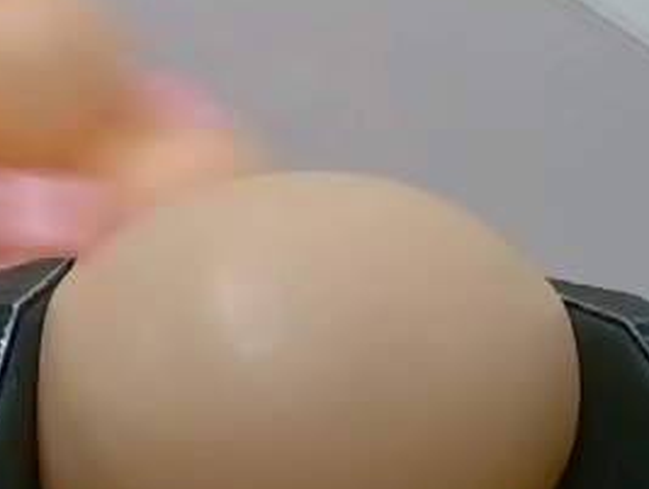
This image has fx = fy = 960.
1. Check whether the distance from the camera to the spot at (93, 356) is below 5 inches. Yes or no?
Yes
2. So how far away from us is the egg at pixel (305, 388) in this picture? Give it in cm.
Approximately 7.2 centimeters
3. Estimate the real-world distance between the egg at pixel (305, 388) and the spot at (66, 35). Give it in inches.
Approximately 5.1 inches
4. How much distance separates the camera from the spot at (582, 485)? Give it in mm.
Approximately 84 millimeters
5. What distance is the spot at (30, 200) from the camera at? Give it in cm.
Approximately 17.4 centimeters
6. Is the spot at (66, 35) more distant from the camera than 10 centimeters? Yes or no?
Yes
